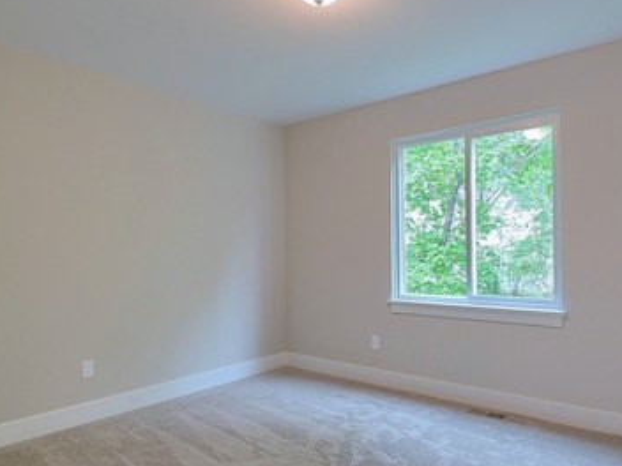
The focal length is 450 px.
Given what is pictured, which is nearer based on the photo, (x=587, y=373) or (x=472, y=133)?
(x=587, y=373)

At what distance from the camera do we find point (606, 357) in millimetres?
2762

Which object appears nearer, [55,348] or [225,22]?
[225,22]

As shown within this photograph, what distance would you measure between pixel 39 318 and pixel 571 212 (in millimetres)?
3694

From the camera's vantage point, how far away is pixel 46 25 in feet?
9.54

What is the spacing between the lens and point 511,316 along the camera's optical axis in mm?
3210

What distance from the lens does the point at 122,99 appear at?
3.74m

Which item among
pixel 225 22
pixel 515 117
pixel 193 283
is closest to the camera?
pixel 225 22

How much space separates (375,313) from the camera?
4113 mm

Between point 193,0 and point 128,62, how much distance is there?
1.08 metres

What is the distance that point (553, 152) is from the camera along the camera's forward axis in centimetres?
310

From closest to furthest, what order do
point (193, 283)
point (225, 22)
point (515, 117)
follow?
point (225, 22)
point (515, 117)
point (193, 283)

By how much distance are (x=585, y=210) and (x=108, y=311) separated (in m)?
3.52

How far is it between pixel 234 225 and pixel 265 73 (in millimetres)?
1522

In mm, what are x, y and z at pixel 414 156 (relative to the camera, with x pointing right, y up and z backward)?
(953, 681, -4037)

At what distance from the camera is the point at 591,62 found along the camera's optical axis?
2895 millimetres

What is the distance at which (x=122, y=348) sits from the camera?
12.0 feet

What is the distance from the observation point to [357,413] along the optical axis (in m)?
3.28

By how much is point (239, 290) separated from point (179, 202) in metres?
1.01

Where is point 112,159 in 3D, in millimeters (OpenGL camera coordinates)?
(-1477, 544, -3670)

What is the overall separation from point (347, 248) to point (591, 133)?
2266 millimetres

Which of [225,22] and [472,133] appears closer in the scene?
[225,22]

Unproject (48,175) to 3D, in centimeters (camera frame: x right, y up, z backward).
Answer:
(-177, 38, -335)
